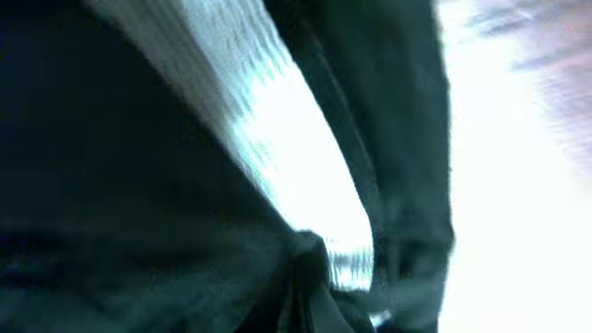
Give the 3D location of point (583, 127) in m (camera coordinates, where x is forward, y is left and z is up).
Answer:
(0.081, -0.079, 0.010)

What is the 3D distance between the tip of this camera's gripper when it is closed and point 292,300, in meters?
0.025

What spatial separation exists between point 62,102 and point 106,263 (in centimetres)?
5.7

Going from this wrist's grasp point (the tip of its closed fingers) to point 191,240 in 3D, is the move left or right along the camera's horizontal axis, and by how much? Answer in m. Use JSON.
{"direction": "left", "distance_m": 0.032}

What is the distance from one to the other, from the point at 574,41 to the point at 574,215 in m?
0.074

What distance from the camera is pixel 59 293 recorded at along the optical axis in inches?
4.09

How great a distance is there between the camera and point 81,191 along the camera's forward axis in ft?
0.258

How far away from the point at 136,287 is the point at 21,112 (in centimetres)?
6.9

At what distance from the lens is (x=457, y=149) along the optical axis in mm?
80

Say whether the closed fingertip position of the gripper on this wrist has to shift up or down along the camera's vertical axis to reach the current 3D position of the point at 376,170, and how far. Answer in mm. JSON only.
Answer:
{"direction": "up", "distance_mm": 33}

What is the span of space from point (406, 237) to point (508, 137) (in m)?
0.046

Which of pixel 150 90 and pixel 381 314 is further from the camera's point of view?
pixel 381 314

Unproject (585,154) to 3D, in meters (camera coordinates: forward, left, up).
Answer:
(0.089, -0.087, 0.003)

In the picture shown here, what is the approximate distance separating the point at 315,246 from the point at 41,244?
0.277ft

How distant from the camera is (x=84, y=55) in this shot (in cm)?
5.9

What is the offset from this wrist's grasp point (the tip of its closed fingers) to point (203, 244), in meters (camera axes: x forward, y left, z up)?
(0.001, 0.029, 0.010)

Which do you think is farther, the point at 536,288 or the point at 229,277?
the point at 536,288

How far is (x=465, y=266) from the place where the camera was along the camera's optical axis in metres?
0.123

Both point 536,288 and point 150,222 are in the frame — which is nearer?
point 150,222

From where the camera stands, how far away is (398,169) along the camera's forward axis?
0.276ft

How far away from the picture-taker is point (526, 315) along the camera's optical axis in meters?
0.167

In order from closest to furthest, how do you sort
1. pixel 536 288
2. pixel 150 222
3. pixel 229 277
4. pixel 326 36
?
pixel 326 36 → pixel 150 222 → pixel 229 277 → pixel 536 288

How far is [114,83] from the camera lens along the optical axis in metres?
0.063

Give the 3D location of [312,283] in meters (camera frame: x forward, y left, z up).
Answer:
(0.075, -0.005, -0.029)

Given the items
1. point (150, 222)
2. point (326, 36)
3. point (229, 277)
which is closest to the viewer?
point (326, 36)

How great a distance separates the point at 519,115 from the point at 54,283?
0.492ft

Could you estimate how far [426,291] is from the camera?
0.438ft
